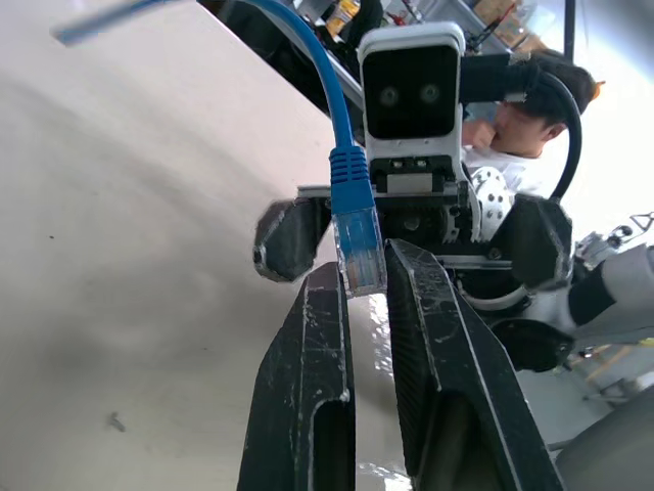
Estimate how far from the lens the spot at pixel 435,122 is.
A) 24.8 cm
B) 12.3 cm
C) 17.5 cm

C)

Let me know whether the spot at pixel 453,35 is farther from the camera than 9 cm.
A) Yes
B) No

A)

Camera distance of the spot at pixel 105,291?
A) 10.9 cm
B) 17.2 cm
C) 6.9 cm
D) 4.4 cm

B)

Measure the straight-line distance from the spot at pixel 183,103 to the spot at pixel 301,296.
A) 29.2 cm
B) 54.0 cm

A)

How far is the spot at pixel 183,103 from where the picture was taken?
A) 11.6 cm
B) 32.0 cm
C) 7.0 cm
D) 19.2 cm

B)

